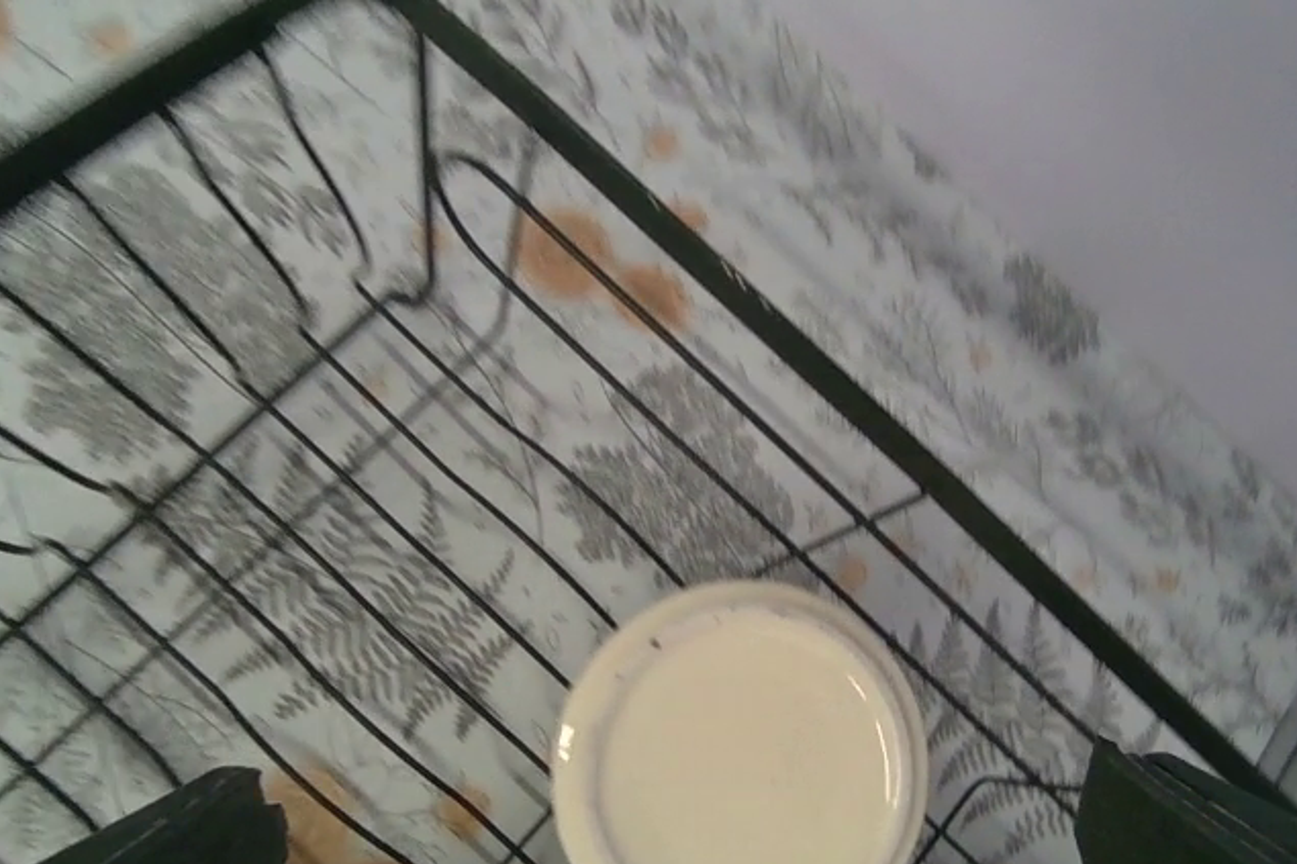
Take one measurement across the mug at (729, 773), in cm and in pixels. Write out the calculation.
Real span ≈ 10.0 cm
Endpoints: (553, 750), (924, 800)
Span in the image = √((924 - 553)² + (800 - 750)²) = 374 px
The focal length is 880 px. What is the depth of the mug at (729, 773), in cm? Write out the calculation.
Distance = focal length · real span / span in the image = 880 · 10.0 / 374 = 23.5 cm
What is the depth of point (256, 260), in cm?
33.7
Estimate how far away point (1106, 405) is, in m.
0.40
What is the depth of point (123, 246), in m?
0.33
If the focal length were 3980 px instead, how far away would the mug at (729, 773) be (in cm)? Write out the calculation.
Distance = focal length · real span / span in the image = 3980 · 10.0 / 374 = 106.4 cm
